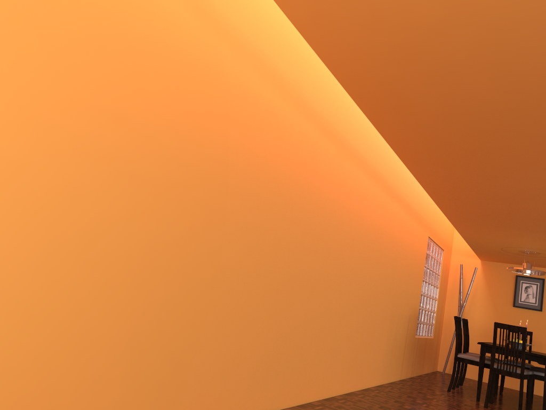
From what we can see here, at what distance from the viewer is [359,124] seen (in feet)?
12.0

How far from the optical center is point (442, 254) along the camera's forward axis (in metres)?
6.80

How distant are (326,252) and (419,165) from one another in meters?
0.88

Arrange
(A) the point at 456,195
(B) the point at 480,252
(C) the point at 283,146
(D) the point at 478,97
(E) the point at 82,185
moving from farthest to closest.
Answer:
(B) the point at 480,252 → (A) the point at 456,195 → (C) the point at 283,146 → (D) the point at 478,97 → (E) the point at 82,185

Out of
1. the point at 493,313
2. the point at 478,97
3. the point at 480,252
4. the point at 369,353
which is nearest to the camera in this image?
the point at 478,97

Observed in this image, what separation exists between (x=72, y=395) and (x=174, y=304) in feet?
1.73

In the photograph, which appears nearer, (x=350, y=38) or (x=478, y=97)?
(x=350, y=38)

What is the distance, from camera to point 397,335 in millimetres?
5015

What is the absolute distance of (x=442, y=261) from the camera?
22.3 feet

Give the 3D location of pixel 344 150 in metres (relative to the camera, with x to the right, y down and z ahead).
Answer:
(0.52, -0.40, 3.45)

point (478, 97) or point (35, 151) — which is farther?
point (478, 97)

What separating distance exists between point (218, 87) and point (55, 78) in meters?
0.82

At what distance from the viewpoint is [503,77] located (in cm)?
195

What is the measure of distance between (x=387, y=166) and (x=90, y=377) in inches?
130

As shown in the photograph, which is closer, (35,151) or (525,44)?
(35,151)

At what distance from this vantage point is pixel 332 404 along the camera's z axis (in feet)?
10.9

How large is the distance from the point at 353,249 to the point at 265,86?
67.8 inches

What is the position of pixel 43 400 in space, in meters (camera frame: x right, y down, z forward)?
(-0.73, 0.62, 1.51)

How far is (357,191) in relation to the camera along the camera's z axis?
3727 millimetres

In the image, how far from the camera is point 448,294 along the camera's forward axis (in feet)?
23.6

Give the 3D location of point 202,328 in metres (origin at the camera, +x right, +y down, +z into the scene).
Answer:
(-0.33, 0.57, 2.18)

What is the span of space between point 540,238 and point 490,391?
1644 millimetres

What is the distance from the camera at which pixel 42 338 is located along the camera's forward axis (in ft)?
4.89
